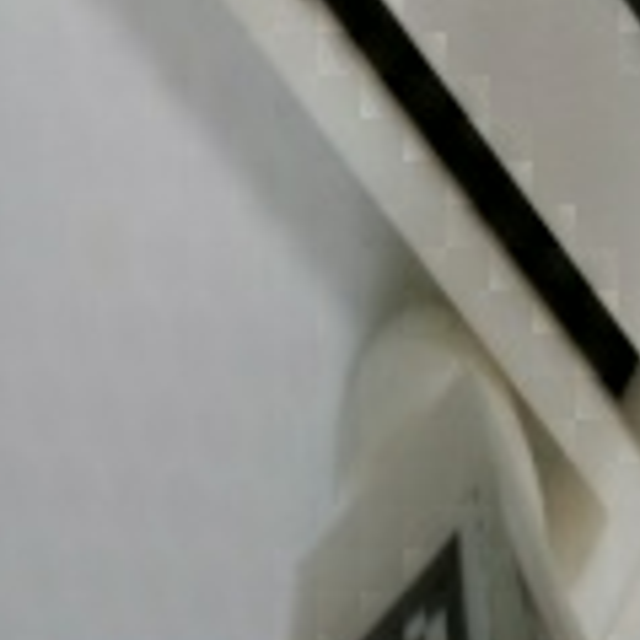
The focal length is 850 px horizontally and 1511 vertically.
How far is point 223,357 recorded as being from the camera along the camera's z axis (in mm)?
152

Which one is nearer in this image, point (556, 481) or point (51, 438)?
point (556, 481)

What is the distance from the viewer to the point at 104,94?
0.147 metres

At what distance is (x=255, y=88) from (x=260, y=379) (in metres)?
0.028

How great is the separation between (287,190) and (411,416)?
0.132 ft

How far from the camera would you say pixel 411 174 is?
0.122 metres

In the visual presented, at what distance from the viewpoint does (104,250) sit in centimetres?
15.0

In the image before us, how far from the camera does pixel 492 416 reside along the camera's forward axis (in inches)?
4.20

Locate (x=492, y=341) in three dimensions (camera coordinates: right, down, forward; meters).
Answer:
(0.026, 0.002, 0.126)

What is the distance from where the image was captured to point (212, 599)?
0.515ft

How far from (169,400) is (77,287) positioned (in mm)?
19

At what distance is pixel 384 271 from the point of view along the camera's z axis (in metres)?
0.149

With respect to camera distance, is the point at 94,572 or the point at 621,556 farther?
the point at 94,572

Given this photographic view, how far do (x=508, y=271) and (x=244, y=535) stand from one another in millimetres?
58

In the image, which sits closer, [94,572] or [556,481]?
[556,481]

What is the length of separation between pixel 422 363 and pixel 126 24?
5.8cm

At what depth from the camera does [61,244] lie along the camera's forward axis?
150mm

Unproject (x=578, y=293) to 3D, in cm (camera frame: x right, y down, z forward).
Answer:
(4.4, -0.3, 14.0)

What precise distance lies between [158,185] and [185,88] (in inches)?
0.41

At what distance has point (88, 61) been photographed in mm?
146

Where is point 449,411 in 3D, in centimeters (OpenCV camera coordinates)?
(1.8, 0.7, 11.4)
